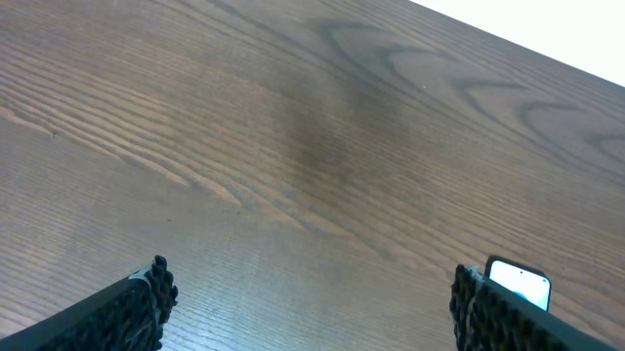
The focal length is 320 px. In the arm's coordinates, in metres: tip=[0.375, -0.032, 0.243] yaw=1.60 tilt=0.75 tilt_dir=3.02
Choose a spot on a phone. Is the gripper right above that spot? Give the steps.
Phone: at (520, 278)
Going straight down, the gripper lands at: (279, 272)
Error right in the image ~ 0.270 m
Error up in the image ~ -0.006 m
Image right, in the arm's axes = (cos(yaw), sin(yaw)) = (cos(1.60), sin(1.60)) = (-0.029, 1.000)
Image up, in the arm's axes = (-sin(yaw), cos(yaw)) = (-1.000, -0.029)
Move = error right * image right + error up * image up = 0.270 * (-0.029, 1.000) + (-0.006) * (-1.000, -0.029) = (-0.002, 0.270) m
Goal = tip + move = (0.375, -0.032) + (-0.002, 0.270) = (0.373, 0.238) m
Length of the move = sqrt((-0.002)**2 + 0.270**2) = 0.270 m
Lined up (within 0.02 m)? 0.270 >= 0.02, so no
